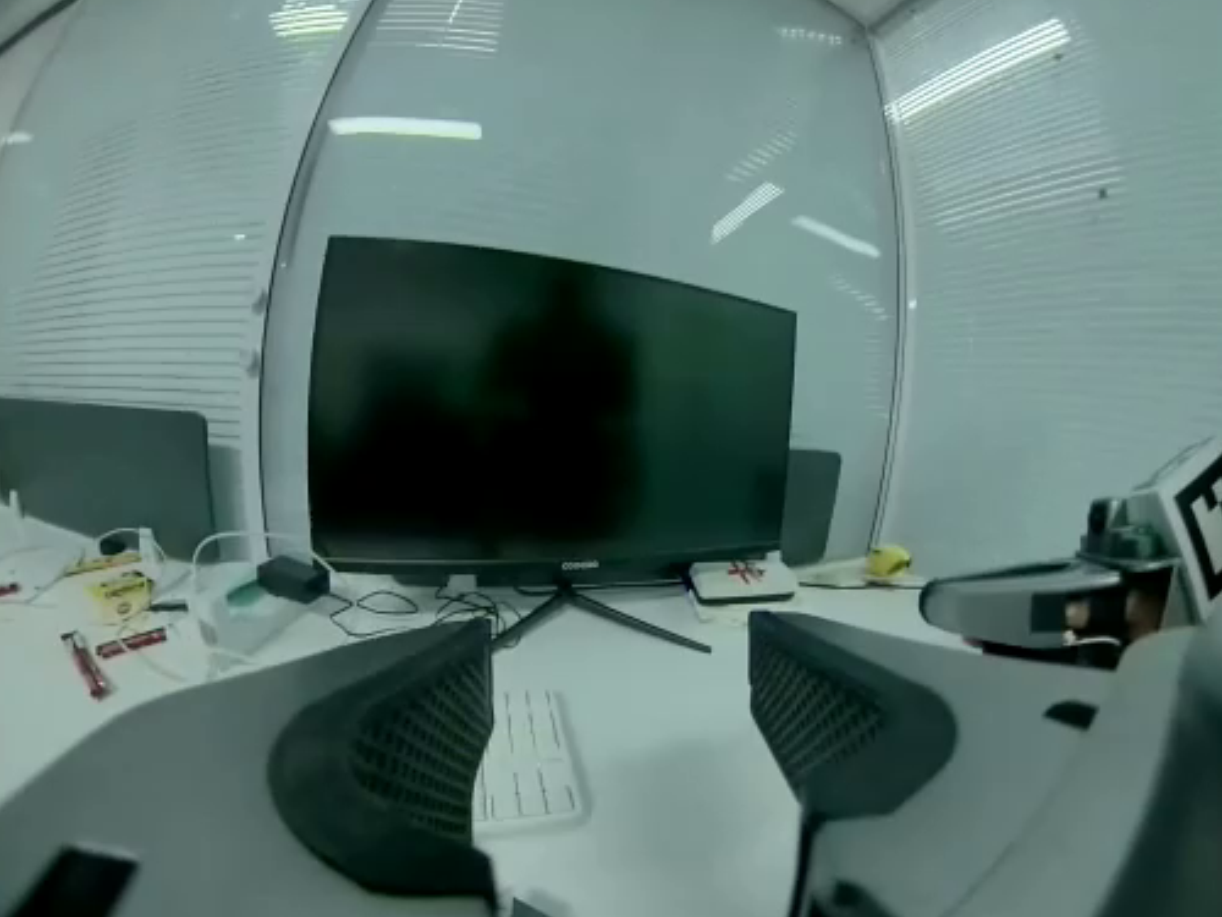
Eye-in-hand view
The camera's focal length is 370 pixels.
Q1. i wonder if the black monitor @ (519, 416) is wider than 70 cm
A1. No.

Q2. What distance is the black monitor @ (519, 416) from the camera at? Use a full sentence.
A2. The black monitor @ (519, 416) has a depth from the camera of 387 mm.

